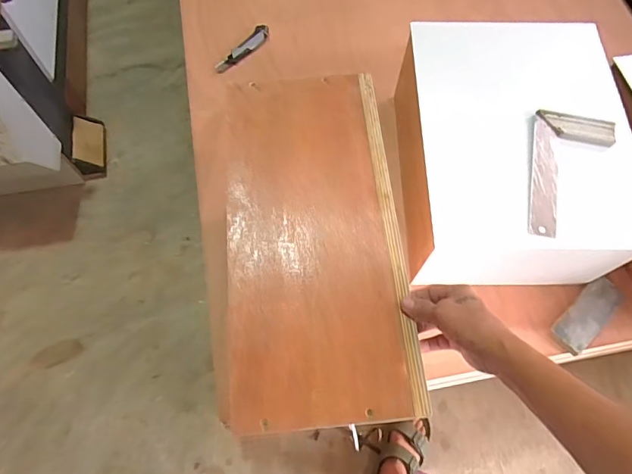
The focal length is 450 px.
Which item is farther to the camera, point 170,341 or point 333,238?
point 170,341

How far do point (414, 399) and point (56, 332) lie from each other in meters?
1.226

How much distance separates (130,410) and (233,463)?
0.342 m

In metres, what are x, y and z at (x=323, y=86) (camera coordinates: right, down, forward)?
(0.011, -0.222, 0.666)

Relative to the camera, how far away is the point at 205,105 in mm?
1080

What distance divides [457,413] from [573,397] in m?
0.930

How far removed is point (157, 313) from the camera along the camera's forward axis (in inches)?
54.00

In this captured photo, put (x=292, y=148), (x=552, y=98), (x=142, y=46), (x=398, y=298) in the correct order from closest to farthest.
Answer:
1. (x=398, y=298)
2. (x=292, y=148)
3. (x=552, y=98)
4. (x=142, y=46)

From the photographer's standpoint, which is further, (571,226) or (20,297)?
(20,297)

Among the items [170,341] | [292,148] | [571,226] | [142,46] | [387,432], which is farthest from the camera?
[142,46]

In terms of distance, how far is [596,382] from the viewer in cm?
126.7

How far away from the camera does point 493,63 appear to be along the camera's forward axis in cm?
87.6

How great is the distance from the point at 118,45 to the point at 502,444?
1.841m

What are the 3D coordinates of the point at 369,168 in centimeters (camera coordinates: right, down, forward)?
(7.3, -9.3, 61.4)

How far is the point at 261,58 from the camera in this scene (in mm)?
1136

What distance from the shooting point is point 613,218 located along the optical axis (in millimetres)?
743

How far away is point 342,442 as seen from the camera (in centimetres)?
120.9

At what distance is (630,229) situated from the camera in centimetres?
73.5

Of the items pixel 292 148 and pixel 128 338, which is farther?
pixel 128 338

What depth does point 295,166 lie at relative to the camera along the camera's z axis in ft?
2.023

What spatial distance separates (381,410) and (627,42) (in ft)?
4.260

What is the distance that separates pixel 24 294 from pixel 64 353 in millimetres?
224

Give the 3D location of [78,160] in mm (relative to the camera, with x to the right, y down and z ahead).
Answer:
(-742, -240, 1407)
